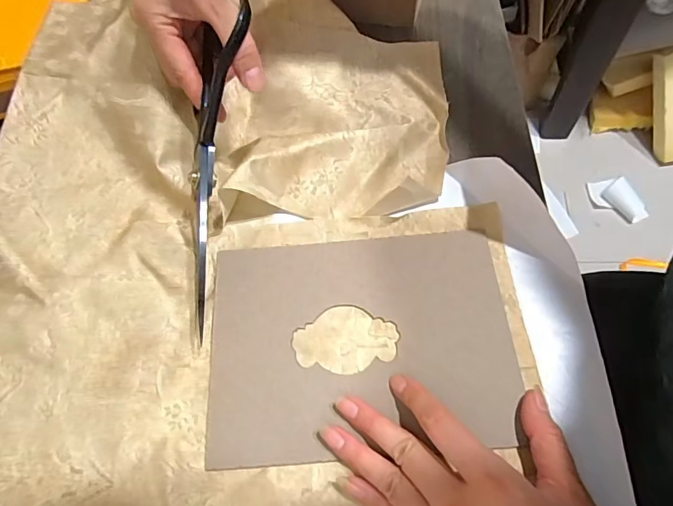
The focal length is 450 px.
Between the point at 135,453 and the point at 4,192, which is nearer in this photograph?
the point at 135,453

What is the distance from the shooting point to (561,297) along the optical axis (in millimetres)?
312

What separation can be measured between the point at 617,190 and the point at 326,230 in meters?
1.113

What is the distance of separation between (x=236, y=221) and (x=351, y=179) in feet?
0.319

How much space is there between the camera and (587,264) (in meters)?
1.093

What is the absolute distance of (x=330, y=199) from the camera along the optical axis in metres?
0.354

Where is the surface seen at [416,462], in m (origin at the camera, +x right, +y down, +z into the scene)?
(0.045, 0.117, 0.250)

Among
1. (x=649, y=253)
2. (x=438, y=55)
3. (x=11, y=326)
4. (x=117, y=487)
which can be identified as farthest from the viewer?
(x=649, y=253)

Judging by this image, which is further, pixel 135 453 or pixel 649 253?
pixel 649 253

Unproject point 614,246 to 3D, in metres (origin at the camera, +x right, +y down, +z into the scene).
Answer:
(0.683, -0.017, 1.098)

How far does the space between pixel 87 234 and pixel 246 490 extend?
21.2cm

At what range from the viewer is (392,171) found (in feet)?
1.193

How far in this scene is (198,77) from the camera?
327mm

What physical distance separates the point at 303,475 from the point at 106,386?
0.137 metres

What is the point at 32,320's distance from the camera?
286mm

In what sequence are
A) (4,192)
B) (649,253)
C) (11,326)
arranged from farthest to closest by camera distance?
(649,253)
(4,192)
(11,326)

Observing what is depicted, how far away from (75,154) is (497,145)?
0.336 metres

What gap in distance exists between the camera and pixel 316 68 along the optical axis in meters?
0.401

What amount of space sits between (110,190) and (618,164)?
1.303 m

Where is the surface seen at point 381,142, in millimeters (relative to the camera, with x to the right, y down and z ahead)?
(36, -89, 359)

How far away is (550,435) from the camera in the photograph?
0.255m

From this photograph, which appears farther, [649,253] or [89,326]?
[649,253]

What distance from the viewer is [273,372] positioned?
300 mm
